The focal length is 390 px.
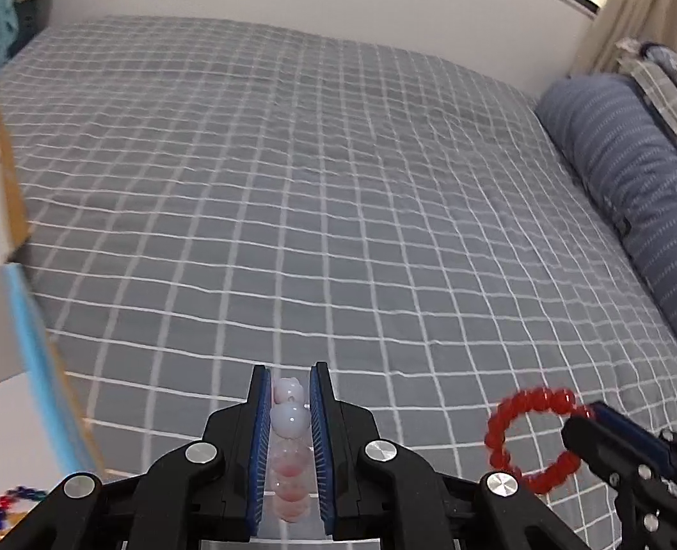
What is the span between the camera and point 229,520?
0.198 feet

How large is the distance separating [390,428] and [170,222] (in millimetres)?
316

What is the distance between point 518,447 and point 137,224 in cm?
46.0

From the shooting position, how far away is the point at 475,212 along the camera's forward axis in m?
0.60

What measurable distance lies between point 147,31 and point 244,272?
827mm

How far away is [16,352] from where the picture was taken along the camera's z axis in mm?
221

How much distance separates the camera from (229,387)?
29.4 cm

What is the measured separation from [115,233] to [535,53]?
126.2cm

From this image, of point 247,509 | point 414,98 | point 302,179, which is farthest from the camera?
point 414,98

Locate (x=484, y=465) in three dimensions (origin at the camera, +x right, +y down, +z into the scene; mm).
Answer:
(133, 163, 300)

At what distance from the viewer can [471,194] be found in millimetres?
645

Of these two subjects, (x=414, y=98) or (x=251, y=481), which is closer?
(x=251, y=481)

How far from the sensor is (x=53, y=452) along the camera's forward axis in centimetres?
21.0

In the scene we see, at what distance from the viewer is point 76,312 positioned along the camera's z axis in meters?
0.30

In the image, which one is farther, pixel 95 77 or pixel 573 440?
pixel 95 77

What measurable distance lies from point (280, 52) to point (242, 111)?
0.997ft

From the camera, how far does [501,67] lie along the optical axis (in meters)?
1.04

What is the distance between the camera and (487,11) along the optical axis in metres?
0.91

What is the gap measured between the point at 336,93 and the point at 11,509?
0.86m

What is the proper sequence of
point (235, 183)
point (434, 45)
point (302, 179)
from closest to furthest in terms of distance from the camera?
point (235, 183) → point (302, 179) → point (434, 45)

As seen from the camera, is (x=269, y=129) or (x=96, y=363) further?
(x=269, y=129)

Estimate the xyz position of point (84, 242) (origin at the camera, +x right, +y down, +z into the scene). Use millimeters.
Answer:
(-271, -37, 360)

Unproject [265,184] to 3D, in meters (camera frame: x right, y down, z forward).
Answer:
(-0.095, -0.120, 0.507)
